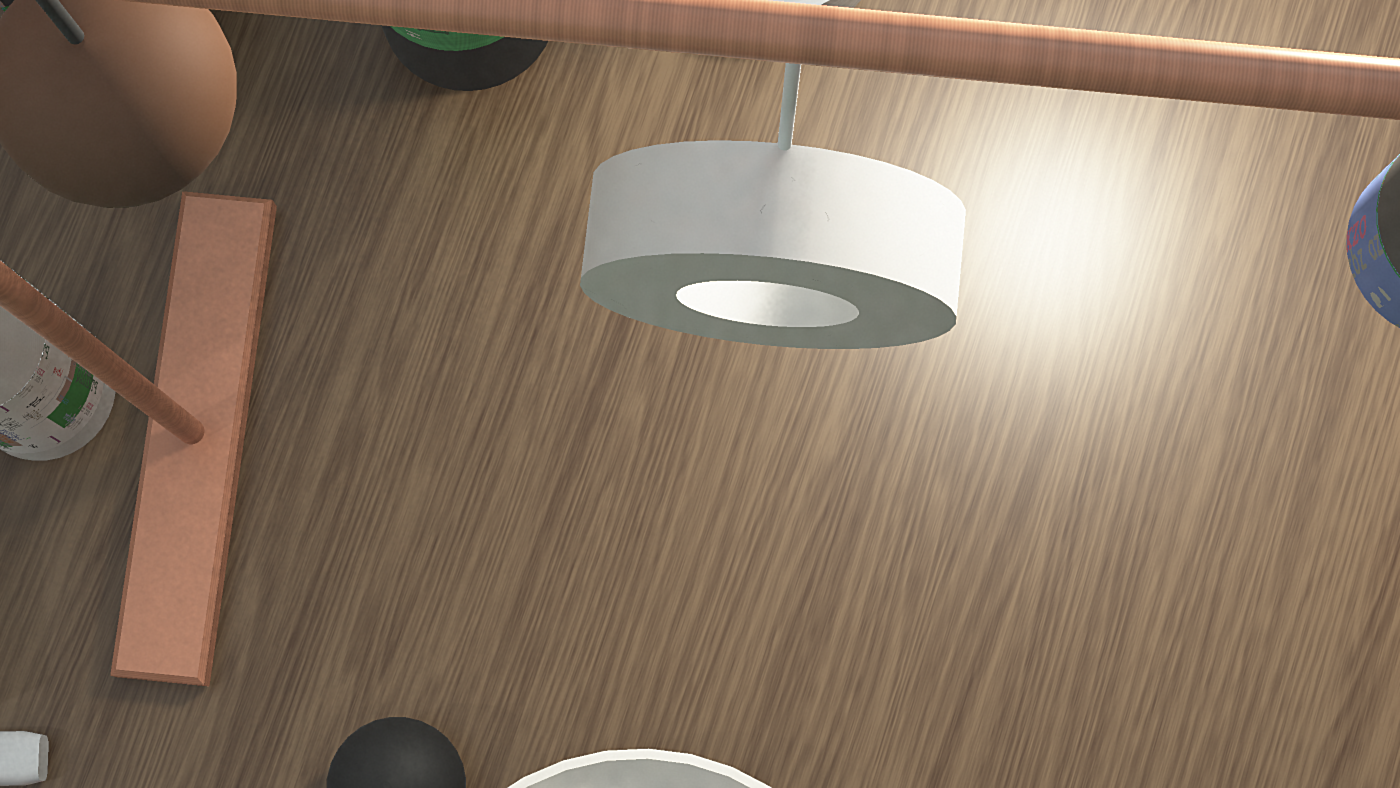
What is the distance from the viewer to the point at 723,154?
36.3 cm

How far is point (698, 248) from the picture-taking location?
1.183 feet

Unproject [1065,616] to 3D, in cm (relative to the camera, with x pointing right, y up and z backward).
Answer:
(11.8, -7.2, -72.2)

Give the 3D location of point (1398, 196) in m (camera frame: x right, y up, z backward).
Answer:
(0.112, 0.032, -0.359)

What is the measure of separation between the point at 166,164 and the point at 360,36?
0.417m

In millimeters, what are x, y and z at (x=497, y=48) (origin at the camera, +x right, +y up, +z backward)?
(-66, 112, -725)

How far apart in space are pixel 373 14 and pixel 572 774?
411mm

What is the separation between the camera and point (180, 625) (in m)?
0.711

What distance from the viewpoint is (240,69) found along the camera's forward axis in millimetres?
759

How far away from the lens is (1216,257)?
745mm

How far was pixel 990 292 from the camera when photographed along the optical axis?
29.26 inches

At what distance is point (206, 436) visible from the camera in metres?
0.723

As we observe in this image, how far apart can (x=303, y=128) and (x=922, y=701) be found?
0.281 meters

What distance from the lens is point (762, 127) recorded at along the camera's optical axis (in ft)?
2.475

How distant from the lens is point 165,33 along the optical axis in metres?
0.349

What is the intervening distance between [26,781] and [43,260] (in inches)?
6.76

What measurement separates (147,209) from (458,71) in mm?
115

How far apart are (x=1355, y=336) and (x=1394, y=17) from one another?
0.370 ft
